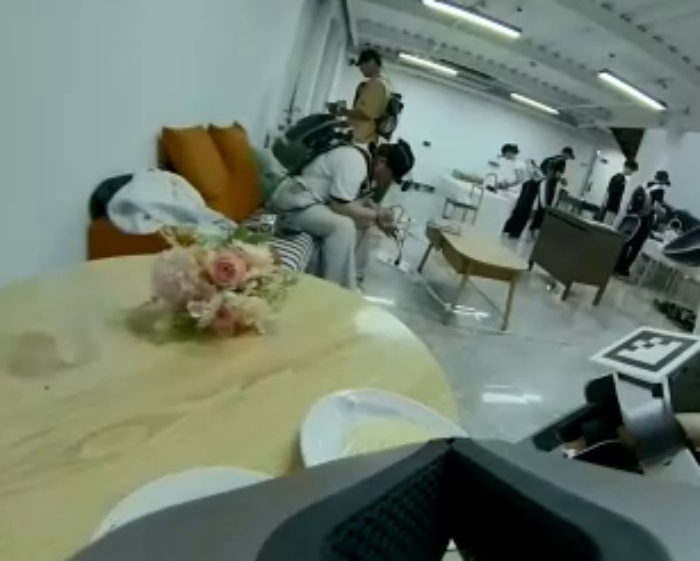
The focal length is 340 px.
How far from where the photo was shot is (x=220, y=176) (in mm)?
1668

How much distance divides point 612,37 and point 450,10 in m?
1.83

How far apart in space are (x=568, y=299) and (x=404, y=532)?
350.6cm

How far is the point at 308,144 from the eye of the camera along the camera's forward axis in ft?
6.00

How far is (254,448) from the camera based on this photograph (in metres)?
0.27

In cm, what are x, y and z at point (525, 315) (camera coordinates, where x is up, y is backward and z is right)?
(-28.8, -242.4, 134.7)

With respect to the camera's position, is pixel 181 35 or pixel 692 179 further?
pixel 692 179

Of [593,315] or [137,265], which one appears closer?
[137,265]

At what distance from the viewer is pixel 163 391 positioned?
1.003 ft

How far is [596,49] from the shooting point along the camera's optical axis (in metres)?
2.90

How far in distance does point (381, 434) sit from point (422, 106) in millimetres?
4900

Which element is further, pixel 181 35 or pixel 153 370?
pixel 181 35

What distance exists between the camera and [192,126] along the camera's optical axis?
160.4 centimetres

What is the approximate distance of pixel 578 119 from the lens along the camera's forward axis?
3.93 metres

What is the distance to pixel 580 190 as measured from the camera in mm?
4064

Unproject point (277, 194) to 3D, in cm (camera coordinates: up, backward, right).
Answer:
(47.1, -193.6, -41.5)

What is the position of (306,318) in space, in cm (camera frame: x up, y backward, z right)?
(-5.0, -46.5, -5.8)

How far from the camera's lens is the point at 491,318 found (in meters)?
2.31

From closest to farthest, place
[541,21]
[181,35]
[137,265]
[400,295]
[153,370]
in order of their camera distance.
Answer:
1. [153,370]
2. [137,265]
3. [181,35]
4. [400,295]
5. [541,21]

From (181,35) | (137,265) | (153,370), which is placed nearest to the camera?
(153,370)

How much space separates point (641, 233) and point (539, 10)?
297.4cm

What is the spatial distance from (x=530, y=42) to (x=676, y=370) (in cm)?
509.9

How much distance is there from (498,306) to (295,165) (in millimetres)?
1775
